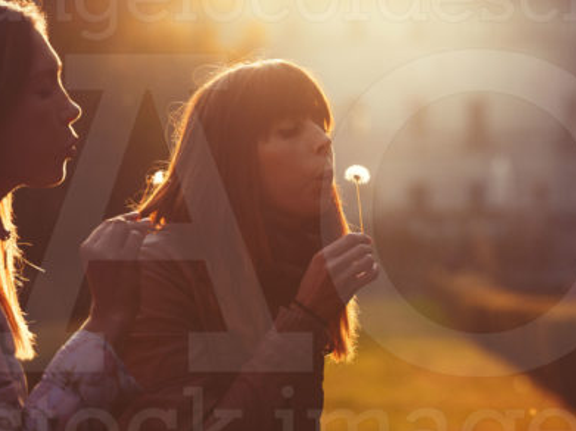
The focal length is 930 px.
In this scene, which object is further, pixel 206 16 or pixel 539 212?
pixel 539 212

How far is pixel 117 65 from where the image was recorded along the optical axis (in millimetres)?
13822

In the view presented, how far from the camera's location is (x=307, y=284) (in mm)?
2404

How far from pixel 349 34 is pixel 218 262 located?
165 ft

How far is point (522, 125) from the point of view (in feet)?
223

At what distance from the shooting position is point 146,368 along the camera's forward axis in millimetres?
2407

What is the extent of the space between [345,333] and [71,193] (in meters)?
8.67

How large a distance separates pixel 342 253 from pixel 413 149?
216ft

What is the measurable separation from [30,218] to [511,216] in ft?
183

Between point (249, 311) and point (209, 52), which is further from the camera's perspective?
point (209, 52)

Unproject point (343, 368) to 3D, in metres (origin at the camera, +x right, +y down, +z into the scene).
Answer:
(1.37, 3.74, 22.74)

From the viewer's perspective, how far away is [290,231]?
2.79m

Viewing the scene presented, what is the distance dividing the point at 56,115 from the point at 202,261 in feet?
1.90

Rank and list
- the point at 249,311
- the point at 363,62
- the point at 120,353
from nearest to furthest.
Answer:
the point at 120,353 < the point at 249,311 < the point at 363,62

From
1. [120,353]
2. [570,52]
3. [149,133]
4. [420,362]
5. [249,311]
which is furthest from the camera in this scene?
[570,52]

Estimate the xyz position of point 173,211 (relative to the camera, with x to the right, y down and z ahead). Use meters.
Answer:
(-0.33, -0.01, 2.69)

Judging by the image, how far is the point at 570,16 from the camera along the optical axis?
59767mm

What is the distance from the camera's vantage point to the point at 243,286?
2624 millimetres

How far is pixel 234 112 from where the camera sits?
8.89ft

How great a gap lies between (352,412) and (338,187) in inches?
496

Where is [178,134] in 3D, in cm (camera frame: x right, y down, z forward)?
(-35, -26, 299)

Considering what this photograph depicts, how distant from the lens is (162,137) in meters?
11.9
